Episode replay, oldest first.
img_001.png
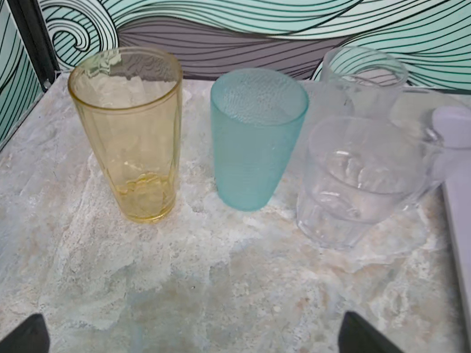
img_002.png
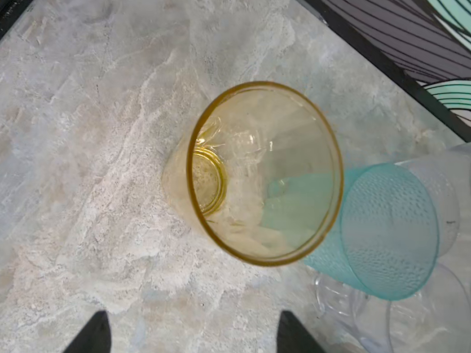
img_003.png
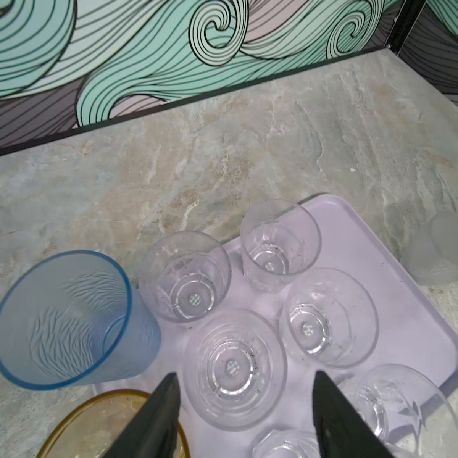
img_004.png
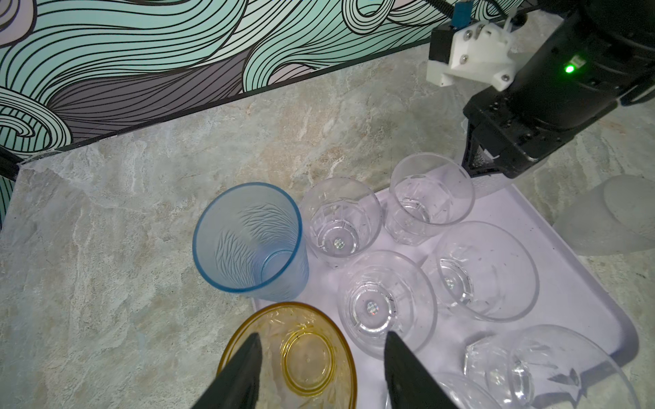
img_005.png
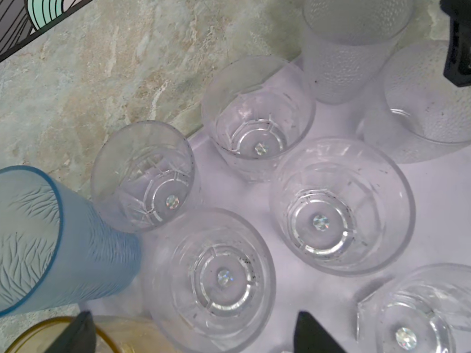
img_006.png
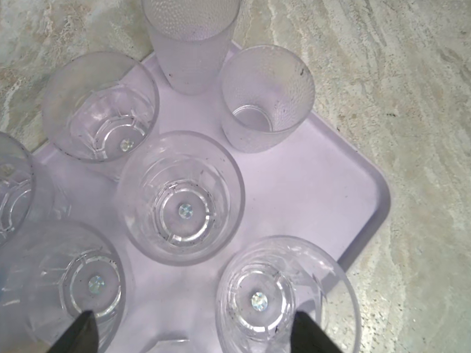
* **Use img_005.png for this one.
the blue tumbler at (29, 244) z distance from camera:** 24.4 centimeters.
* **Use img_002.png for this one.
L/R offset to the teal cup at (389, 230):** 12.5 centimeters to the right.
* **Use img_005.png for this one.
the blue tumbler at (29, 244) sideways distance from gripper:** 12.9 centimeters to the left.
